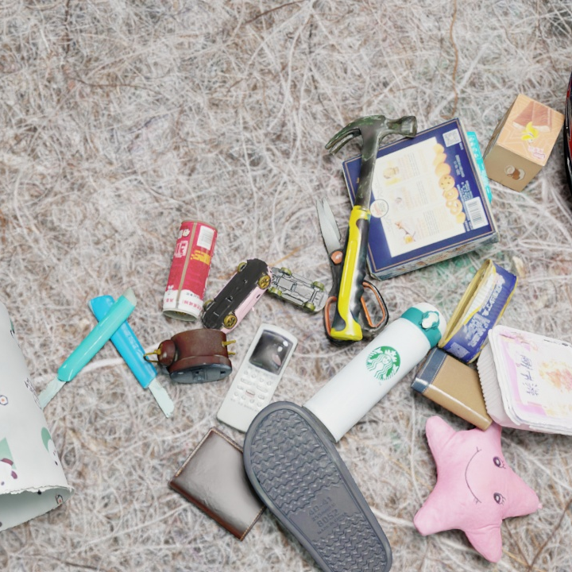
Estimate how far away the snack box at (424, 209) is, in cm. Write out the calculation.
Opposite edges: (367, 269), (496, 227)
Real size parallel to the image plane: about 19.2 cm
Size in the image = sqrt((496 - 367)^2 + (269 - 227)^2) = 136 px
Focal length: about 730 px
Depth = focal length * real size / size in the image = 730 * 19.2 / 136 = 103.1 cm
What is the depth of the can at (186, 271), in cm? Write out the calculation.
Opposite edges: (199, 221), (179, 319)
Real size parallel to the image plane: about 13.8 cm
Size in the image = sqrt((199 - 179)^2 + (319 - 221)^2) = 100 px
Depth = focal length * real size / size in the image = 730 * 13.8 / 100 = 100.7 cm
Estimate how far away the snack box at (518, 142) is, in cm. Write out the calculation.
Opposite edges: (542, 103), (502, 185)
Real size parallel to the image plane: about 13.6 cm
Size in the image = sqrt((542 - 502)^2 + (185 - 103)^2) = 91 px
Depth = focal length * real size / size in the image = 730 * 13.6 / 91 = 109.1 cm
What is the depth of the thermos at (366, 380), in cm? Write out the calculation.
Opposite edges: (321, 422), (437, 309)
Real size parallel to the image plane: about 21.7 cm
Size in the image = sqrt((437 - 321)^2 + (422 - 309)^2) = 162 px
Depth = focal length * real size / size in the image = 730 * 21.7 / 162 = 97.8 cm
